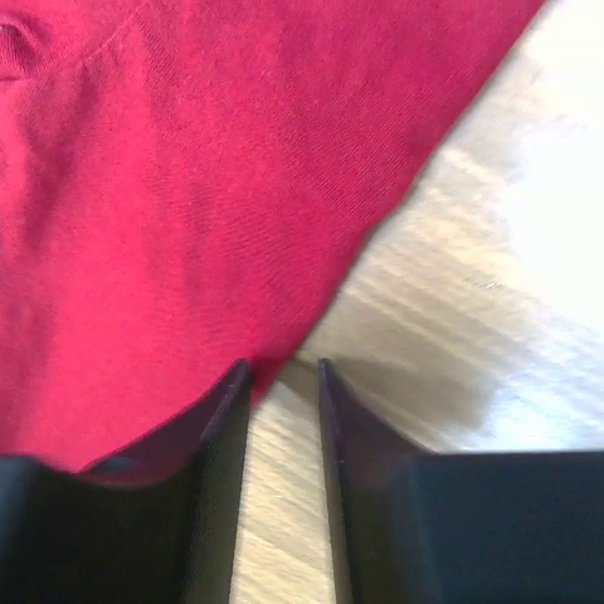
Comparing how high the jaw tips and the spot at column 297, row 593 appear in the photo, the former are higher.
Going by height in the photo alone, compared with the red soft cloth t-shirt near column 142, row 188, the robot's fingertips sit lower.
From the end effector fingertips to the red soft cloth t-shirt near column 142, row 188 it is 2.7 inches.
